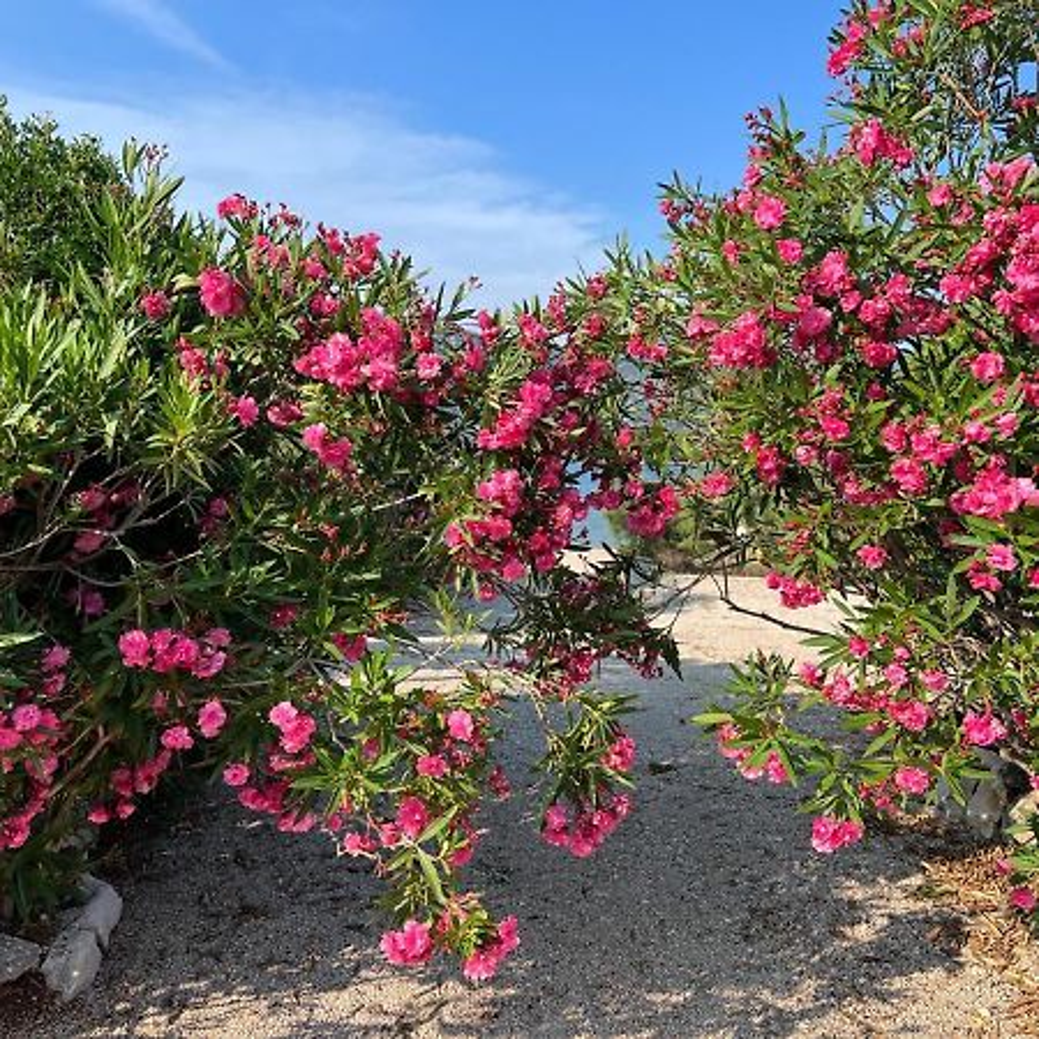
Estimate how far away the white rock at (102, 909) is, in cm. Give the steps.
Endpoints: (112, 886), (102, 950)
Real span ≈ 24.9 cm
Span in pixels = √((112 - 102)² + (950 - 886)²) = 65 px
Focal length ≈ 1120 px
Depth = focal length · real span / span in pixels = 1120 · 24.9 / 65 = 429.0 cm
